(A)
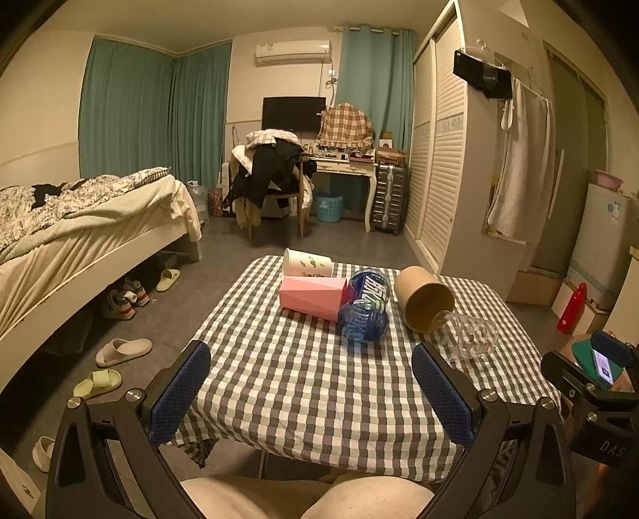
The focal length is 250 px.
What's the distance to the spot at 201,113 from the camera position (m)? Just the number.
2.61
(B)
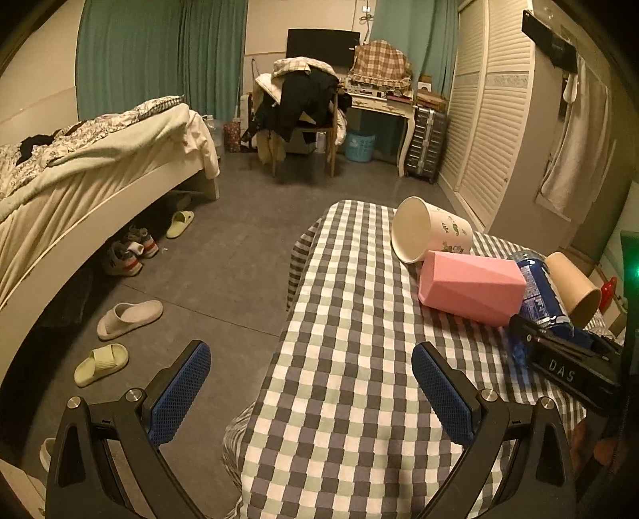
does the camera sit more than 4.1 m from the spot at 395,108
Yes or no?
no
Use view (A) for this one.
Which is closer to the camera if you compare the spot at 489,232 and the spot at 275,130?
spot at 489,232
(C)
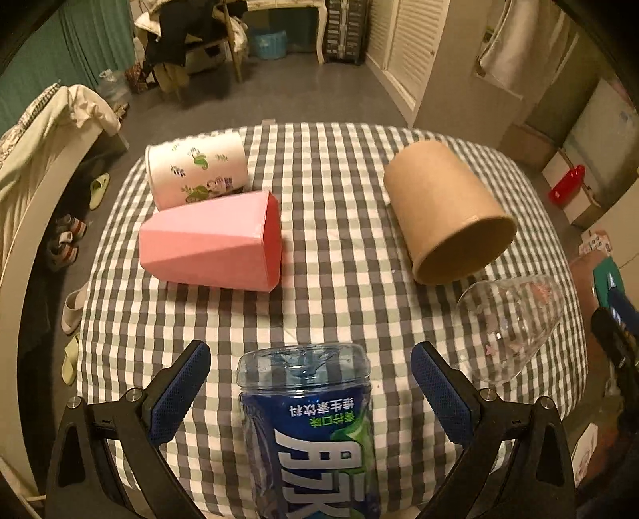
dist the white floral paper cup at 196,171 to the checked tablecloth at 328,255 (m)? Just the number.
0.12
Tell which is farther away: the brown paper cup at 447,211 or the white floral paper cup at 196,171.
white floral paper cup
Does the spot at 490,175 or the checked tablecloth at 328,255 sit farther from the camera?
spot at 490,175
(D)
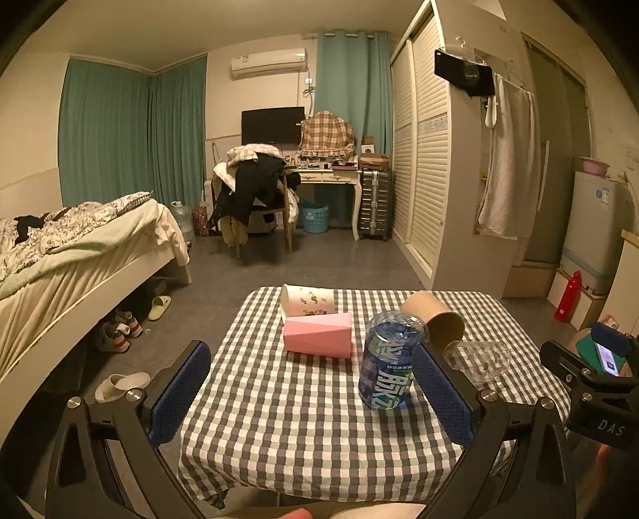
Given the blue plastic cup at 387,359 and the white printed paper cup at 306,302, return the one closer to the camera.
blue plastic cup
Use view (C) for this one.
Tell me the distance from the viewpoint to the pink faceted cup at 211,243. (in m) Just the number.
0.13
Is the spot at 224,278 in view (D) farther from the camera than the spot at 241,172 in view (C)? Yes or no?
yes
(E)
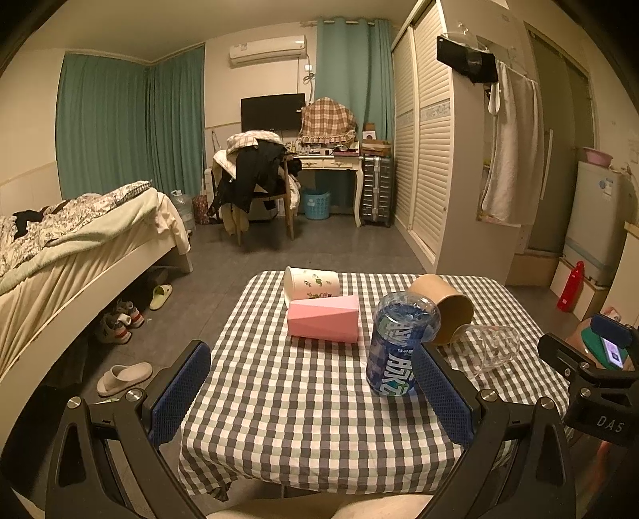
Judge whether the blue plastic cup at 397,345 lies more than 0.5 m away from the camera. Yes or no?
no
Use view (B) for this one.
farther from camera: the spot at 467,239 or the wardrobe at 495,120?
wardrobe at 495,120
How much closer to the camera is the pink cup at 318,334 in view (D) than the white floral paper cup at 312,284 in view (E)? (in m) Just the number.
0.05
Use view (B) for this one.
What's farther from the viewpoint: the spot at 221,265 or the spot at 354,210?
spot at 221,265
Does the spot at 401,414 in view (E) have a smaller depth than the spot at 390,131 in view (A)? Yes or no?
yes
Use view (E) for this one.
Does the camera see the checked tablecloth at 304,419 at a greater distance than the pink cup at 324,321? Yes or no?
no
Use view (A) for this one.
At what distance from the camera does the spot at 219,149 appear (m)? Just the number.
2.82
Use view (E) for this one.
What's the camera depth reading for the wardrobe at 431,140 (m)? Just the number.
1.40
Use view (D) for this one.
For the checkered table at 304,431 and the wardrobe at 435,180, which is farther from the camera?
wardrobe
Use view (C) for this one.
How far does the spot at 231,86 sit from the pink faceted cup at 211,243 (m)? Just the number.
1.84
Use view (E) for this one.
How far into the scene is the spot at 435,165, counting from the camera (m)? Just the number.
1.39
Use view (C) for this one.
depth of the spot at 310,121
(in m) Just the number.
1.10
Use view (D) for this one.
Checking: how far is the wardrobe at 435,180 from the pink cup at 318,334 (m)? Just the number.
1.52
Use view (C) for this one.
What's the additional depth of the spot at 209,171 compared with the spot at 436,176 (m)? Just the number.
0.03
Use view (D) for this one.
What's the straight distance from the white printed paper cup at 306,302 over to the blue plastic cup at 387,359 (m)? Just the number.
0.19
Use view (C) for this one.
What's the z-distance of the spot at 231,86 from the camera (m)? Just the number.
1.31
